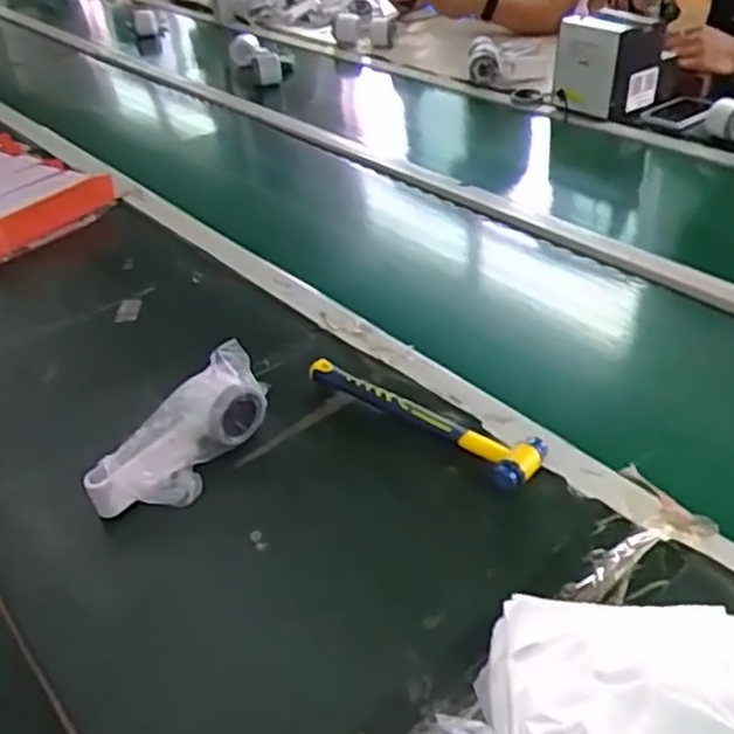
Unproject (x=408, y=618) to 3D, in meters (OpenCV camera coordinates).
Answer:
(0.029, 0.179, 0.546)

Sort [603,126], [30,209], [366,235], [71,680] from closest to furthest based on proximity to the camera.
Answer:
[71,680] → [30,209] → [603,126] → [366,235]

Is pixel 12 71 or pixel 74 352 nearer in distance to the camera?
pixel 74 352

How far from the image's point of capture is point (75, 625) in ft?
1.80

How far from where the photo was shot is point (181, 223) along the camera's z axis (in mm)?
1096

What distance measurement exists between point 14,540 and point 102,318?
1.117ft

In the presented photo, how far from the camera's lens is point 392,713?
49.4 cm

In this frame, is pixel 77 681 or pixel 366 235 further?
pixel 366 235

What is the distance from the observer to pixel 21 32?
6.974ft

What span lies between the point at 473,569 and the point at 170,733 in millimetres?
235

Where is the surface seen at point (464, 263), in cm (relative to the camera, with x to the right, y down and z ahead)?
(23.9, -25.4, 188.7)

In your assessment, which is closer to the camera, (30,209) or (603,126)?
(30,209)

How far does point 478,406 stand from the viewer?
2.405 feet

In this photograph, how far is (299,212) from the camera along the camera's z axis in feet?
4.85

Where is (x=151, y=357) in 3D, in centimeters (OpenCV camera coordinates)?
(-24.1, -1.1, 86.1)

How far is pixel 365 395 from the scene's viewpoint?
28.77 inches

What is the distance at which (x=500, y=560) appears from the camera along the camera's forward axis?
1.892 feet

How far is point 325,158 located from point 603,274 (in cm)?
81.9

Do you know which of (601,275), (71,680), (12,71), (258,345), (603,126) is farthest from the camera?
(12,71)

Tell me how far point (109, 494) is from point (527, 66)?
1.19 m

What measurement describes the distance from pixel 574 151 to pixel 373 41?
660 mm

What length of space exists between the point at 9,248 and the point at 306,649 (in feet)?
2.49

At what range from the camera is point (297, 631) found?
1.808ft
